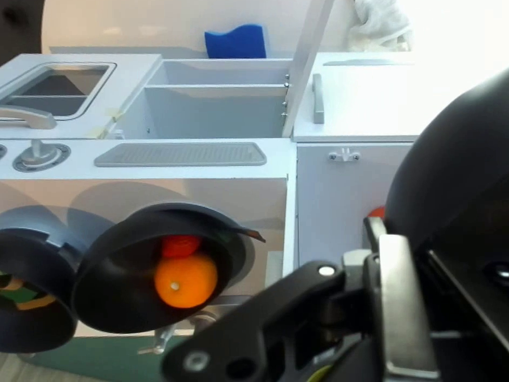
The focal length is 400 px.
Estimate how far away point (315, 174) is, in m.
0.524
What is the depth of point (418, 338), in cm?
8.0
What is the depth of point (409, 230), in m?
0.132
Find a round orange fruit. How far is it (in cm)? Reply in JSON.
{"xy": [184, 274], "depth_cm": 46.5}
